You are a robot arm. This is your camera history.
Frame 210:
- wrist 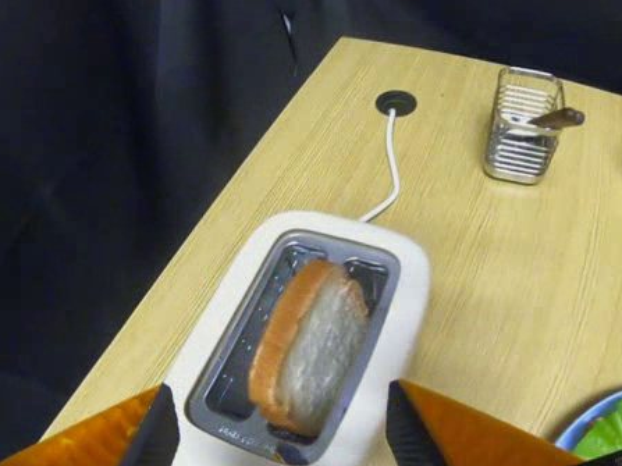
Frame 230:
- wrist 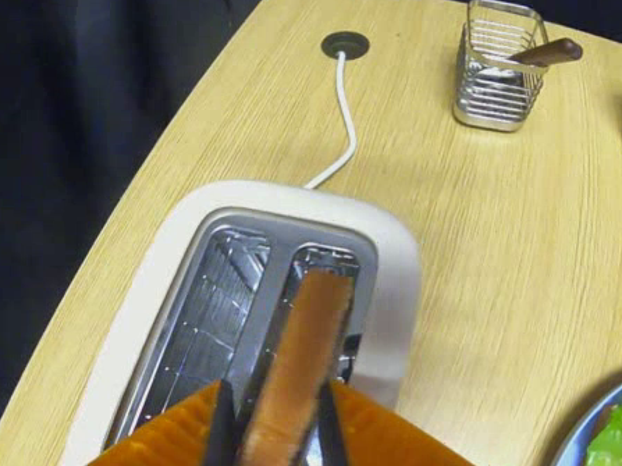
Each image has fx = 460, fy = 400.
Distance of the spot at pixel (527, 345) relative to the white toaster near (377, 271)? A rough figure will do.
21 centimeters

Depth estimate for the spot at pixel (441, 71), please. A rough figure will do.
46 centimeters

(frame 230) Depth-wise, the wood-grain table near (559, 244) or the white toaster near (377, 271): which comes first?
the white toaster

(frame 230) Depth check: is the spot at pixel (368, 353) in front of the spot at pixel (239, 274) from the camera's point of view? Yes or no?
yes

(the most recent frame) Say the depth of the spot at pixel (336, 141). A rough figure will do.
43 centimeters

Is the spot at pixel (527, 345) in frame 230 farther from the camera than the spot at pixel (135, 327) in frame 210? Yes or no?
no

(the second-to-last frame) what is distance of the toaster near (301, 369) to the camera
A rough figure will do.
21 centimeters

